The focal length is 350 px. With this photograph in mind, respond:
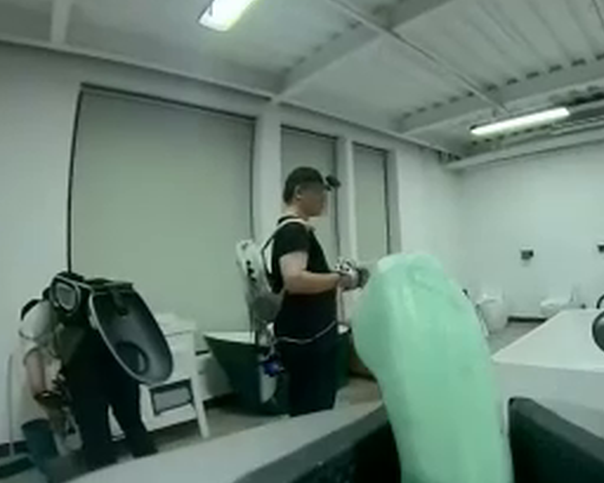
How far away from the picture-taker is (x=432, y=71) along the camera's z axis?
3.09 meters

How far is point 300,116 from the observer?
388.8 cm

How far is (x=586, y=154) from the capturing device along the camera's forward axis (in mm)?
3545

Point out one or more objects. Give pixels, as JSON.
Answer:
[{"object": "soap", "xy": [435, 434]}]

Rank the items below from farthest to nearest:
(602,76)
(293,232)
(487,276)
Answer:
(487,276)
(602,76)
(293,232)

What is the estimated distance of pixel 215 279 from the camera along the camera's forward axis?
3.44 m

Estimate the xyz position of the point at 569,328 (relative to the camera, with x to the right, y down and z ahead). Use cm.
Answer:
(172.2, 63.1, 187.0)

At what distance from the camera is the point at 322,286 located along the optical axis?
1.71m

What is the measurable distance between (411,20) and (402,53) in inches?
31.09

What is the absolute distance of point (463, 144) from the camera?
4.82 m

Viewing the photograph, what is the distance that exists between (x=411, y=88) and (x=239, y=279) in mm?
2599

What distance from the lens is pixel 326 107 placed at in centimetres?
377.5

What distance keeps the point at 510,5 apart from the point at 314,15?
4.765ft

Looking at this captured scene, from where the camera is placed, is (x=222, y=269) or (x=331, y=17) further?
(x=222, y=269)

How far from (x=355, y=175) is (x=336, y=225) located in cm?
70.2

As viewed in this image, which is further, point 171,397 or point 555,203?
point 555,203

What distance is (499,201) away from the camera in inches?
183.73

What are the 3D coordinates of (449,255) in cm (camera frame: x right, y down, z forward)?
(214.0, 22.5, 497.7)
